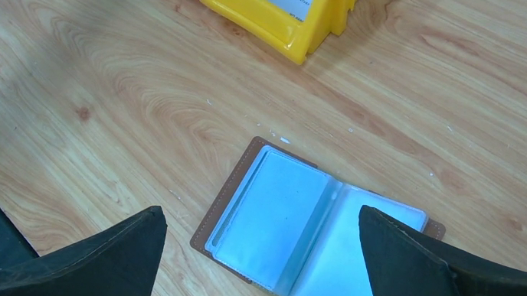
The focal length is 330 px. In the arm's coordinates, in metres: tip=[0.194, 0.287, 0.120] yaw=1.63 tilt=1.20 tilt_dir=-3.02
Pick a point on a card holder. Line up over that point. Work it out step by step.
Card holder: pixel (275, 262)
Spot straight below the gripper: (277, 242)
Error right in the picture: about -0.001 m
Error up in the picture: about -0.015 m
Picture right, in the arm's axes = (cos(yaw), sin(yaw)) = (cos(1.63), sin(1.63)) = (-0.059, 0.998)
Picture up, in the arm's axes = (-sin(yaw), cos(yaw)) = (-0.998, -0.059)
Move = error right * picture right + error up * picture up = -0.001 * (-0.059, 0.998) + (-0.015) * (-0.998, -0.059) = (0.015, 0.000) m
Goal = tip + move = (0.194, 0.287) + (0.015, 0.000) = (0.209, 0.287) m
Distance to move = sqrt(0.015^2 + 0.000^2) = 0.015 m
Already lined up (within 0.02 m)? 0.015 < 0.02, so yes
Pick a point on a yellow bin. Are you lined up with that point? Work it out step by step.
Yellow bin: pixel (295, 34)
Spot straight below the gripper: (277, 242)
Error right in the picture: about 0.022 m
Error up in the picture: about 0.153 m
Picture right, in the arm's axes = (cos(yaw), sin(yaw)) = (cos(1.63), sin(1.63)) = (-0.059, 0.998)
Picture up, in the arm's axes = (-sin(yaw), cos(yaw)) = (-0.998, -0.059)
Move = error right * picture right + error up * picture up = 0.022 * (-0.059, 0.998) + 0.153 * (-0.998, -0.059) = (-0.154, 0.013) m
Goal = tip + move = (0.194, 0.287) + (-0.154, 0.013) = (0.040, 0.300) m
Distance to move = sqrt((-0.154)^2 + 0.013^2) = 0.155 m
Lined up (within 0.02 m)? 0.155 >= 0.02, so no
